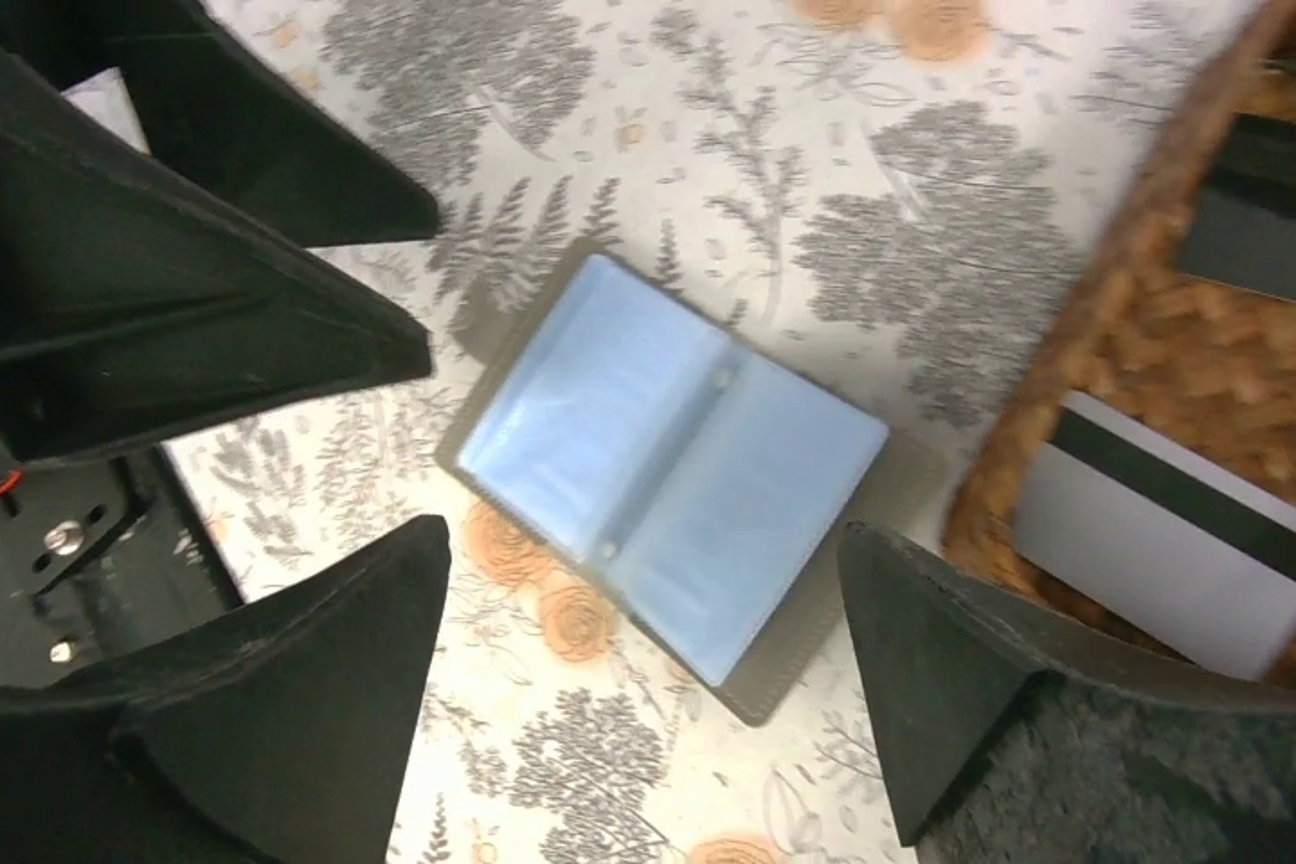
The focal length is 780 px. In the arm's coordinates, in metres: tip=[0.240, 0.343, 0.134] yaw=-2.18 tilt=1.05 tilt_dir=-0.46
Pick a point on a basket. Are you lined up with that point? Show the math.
Basket: pixel (1187, 350)
Where the gripper would land if lowered straight down: (728, 546)
Error right in the picture ≈ 0.141 m
Error up in the picture ≈ 0.059 m
Picture right, in the arm's axes = (cos(yaw), sin(yaw)) = (cos(-2.18), sin(-2.18)) = (-0.572, -0.820)
Picture up, in the arm's axes = (-sin(yaw), cos(yaw)) = (0.820, -0.572)
Move = error right × picture right + error up × picture up = 0.141 × (-0.572, -0.820) + 0.059 × (0.820, -0.572) = (-0.032, -0.149) m
New position = tip + move = (0.240, 0.343) + (-0.032, -0.149) = (0.208, 0.194) m
Distance to move = √((-0.032)² + (-0.149)²) = 0.152 m
Lined up (within 0.02 m)? 0.152 ≥ 0.02, so no
